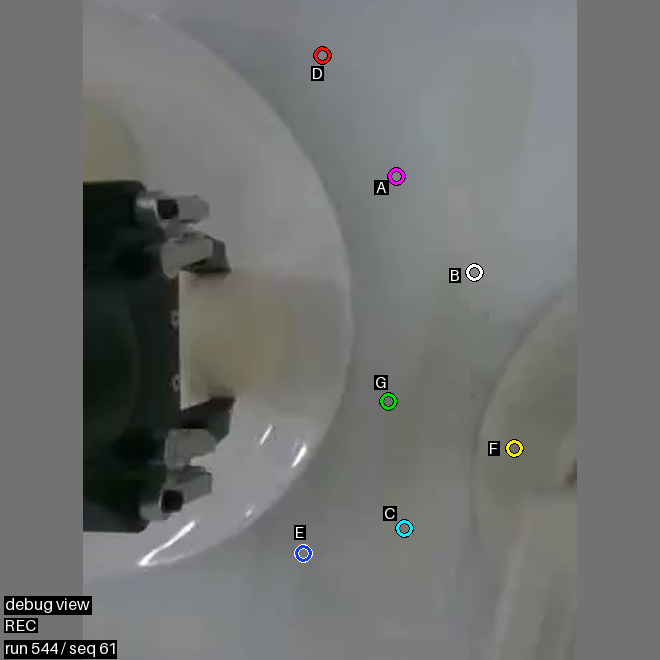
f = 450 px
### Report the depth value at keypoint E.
About 11.6 in

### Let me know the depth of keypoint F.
About 10.5 in

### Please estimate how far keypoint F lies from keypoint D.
About 9.6 in

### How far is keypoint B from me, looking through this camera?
About 10.0 in

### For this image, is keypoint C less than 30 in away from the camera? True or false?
True

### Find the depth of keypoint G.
About 10.7 in

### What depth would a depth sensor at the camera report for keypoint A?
About 9.5 in

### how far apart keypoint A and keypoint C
About 8.7 in

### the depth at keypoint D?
About 8.8 in

